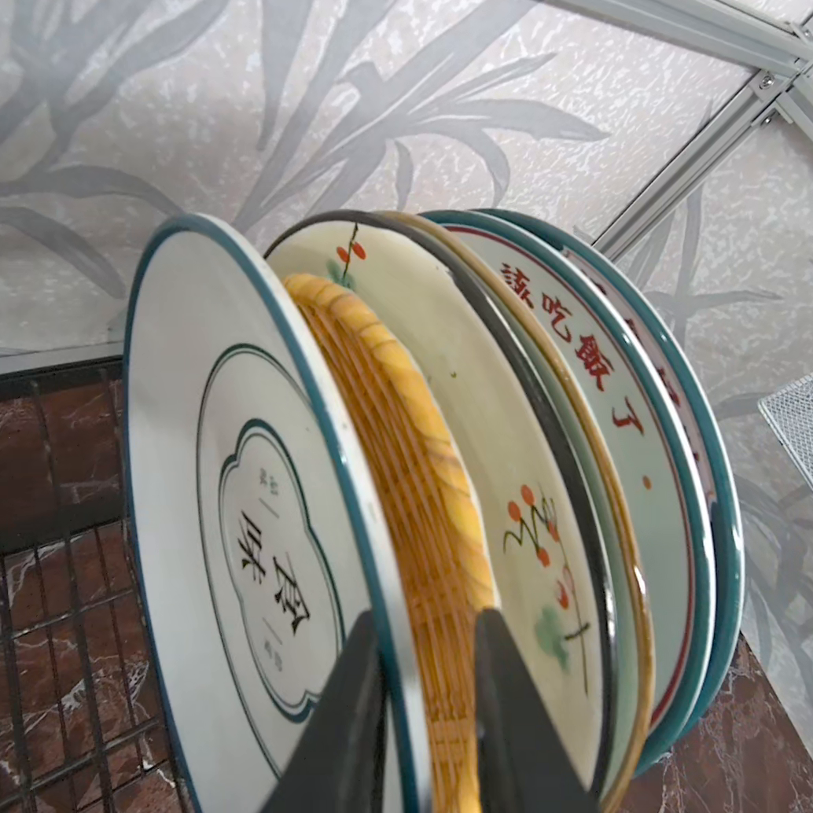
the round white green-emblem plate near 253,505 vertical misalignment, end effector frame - down: 2 centimetres
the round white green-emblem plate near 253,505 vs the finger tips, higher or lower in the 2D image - higher
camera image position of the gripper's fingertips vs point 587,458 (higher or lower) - lower
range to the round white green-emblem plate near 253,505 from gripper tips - 8 centimetres
